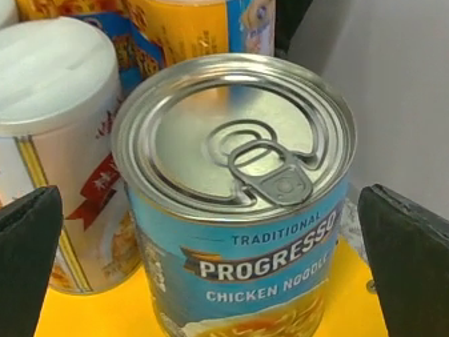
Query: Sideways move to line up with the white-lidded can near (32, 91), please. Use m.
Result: It's 0.066 m to the left.
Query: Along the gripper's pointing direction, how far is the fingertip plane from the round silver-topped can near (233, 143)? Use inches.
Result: 1.3 in.
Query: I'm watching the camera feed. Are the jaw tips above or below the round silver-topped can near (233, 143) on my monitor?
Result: In the picture, the jaw tips are below the round silver-topped can near (233, 143).
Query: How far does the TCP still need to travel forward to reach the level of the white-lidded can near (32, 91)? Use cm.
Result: About 5.1 cm, forward only.
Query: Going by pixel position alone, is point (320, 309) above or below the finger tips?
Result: Point (320, 309) appears below the finger tips in the 2D image.
